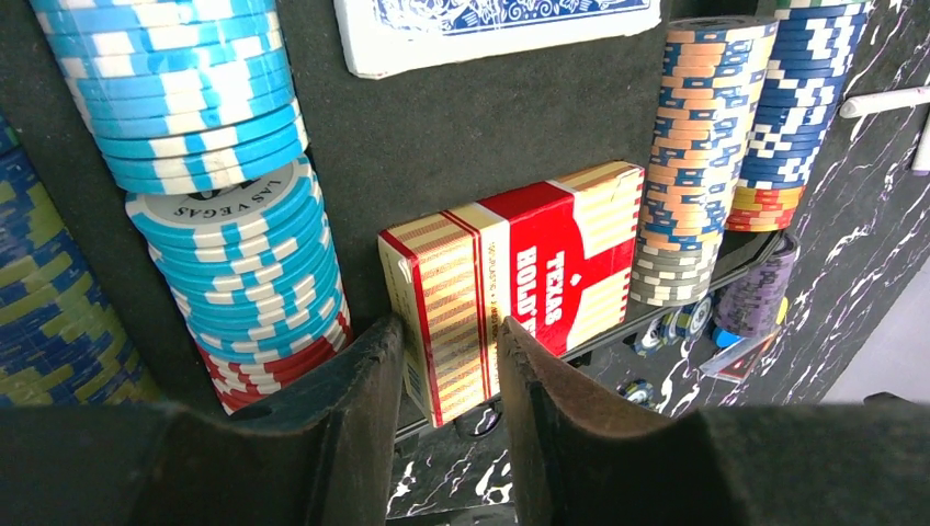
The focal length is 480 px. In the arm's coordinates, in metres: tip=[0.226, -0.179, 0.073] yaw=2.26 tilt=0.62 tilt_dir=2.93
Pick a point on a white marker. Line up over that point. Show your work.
White marker: at (866, 104)
Spot straight below the gripper: (448, 323)
Error right in the picture ≈ 0.340 m
Error up in the picture ≈ 0.032 m
Picture right, in the arm's axes = (cos(yaw), sin(yaw)) = (cos(2.26), sin(2.26)) = (-0.636, 0.772)
Picture up, in the arm's axes = (-sin(yaw), cos(yaw)) = (-0.772, -0.636)
Move = error right × picture right + error up × picture up = 0.340 × (-0.636, 0.772) + 0.032 × (-0.772, -0.636) = (-0.241, 0.242) m
New position = tip + move = (0.226, -0.179) + (-0.241, 0.242) = (-0.015, 0.063) m
Distance to move = √((-0.241)² + 0.242²) = 0.342 m
Lined up already (within 0.02 m)? 0.342 ≥ 0.02, so no
